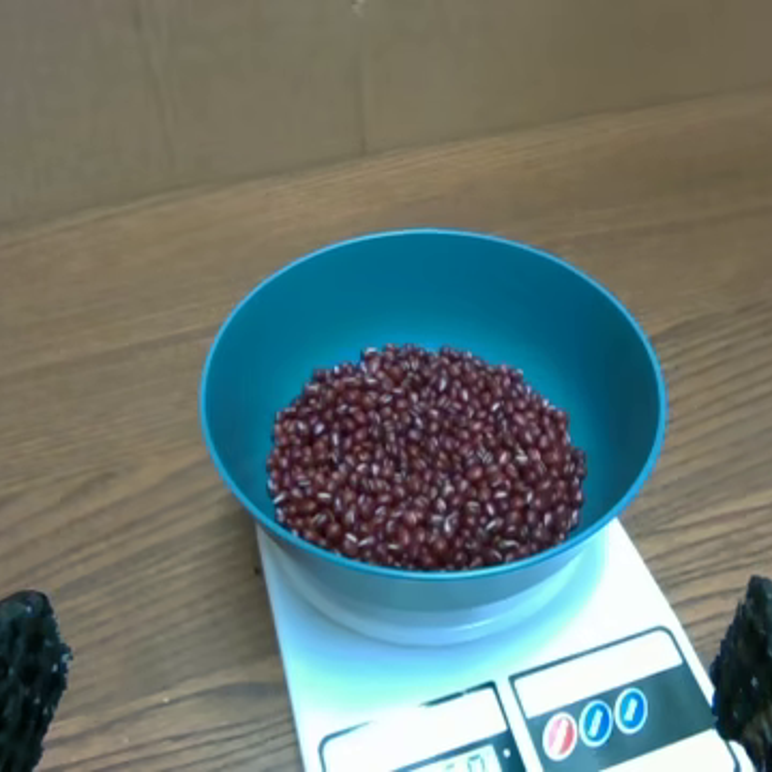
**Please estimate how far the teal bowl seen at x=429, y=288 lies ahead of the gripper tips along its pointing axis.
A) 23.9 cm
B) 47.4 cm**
A

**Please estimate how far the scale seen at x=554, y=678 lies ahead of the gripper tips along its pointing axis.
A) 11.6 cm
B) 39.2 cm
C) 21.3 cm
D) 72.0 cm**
A

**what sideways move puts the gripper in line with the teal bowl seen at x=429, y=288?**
right: 1.2 cm

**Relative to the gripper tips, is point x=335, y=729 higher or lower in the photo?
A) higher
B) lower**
B

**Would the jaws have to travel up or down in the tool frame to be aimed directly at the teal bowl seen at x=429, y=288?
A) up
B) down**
B

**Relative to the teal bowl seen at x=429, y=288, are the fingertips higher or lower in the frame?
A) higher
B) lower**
B

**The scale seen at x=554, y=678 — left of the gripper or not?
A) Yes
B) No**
B

